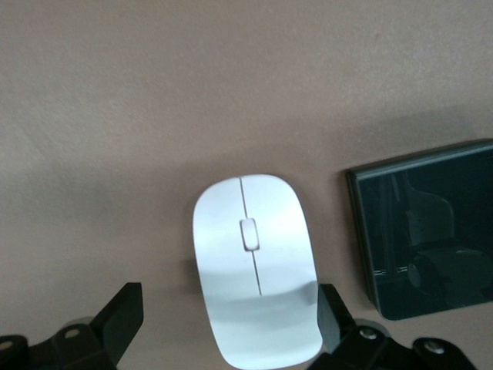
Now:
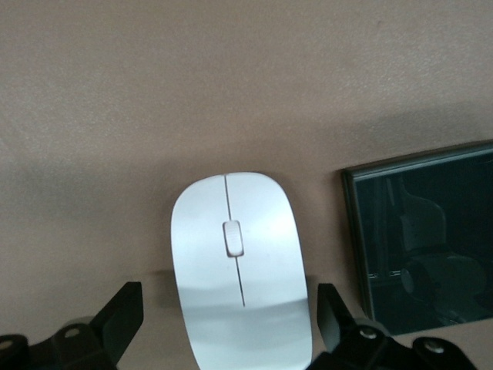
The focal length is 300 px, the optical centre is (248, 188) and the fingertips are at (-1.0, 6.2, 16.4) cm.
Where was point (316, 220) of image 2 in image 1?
[323, 216]
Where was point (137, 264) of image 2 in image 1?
[162, 259]
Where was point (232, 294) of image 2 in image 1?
[249, 284]
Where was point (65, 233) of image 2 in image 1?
[96, 233]
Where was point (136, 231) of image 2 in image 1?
[161, 230]
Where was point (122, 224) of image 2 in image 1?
[148, 224]
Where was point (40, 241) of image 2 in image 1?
[73, 241]
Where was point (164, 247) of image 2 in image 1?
[187, 243]
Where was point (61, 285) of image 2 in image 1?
[92, 280]
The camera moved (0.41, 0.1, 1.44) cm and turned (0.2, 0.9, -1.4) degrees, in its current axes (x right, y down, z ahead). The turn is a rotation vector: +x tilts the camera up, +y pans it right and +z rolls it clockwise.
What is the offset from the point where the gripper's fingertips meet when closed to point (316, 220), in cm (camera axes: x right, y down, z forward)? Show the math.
Same point in image 1: (323, 216)
Lens distortion: small
With the camera's turn undone = (323, 216) rotated by (-0.2, -0.9, 1.4) degrees = (317, 219)
Shift in x = 317 - 316 = 1 px, too small to triangulate
Estimated depth ≈ 14.7 cm
Right of the camera = (x - centre x) · depth / focal length = (316 - 248) · 14.7 / 300 = 3.3 cm
Down from the camera = (y - centre y) · depth / focal length = (220 - 188) · 14.7 / 300 = 1.6 cm
From the fingertips = (right, down, depth) - fingertips = (3.3, 1.6, 14.7) - (-1.0, 6.2, 16.4) = (4.3, -4.6, -1.7) cm
Between the fingers? no
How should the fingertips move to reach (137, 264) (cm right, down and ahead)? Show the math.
Same point in image 1: (162, 259)
Lens distortion: small
With the camera's turn undone = (162, 259) rotated by (-0.2, -0.9, 1.4) degrees = (155, 258)
Shift in x = 155 - 137 = 18 px
Pixels from centre = 155 - 248 = -93 px
Depth = (focal length · move right - pixels from centre · move ahead) / shift = (300 · 0.41 - (-93) · 1.44) / 18 = (123 - (-133.92)) / 18 = 256.92 / 18 = 14.3 cm
Right of the camera = (x - centre x) · depth / focal length = (137 - 248) · 14.3 / 300 = -5.3 cm
Down from the camera = (y - centre y) · depth / focal length = (264 - 188) · 14.3 / 300 = 3.6 cm
From the fingertips = (right, down, depth) - fingertips = (-5.3, 3.6, 14.3) - (-1.0, 6.2, 16.4) = (-4.3, -2.6, -2.1) cm
Between the fingers? no
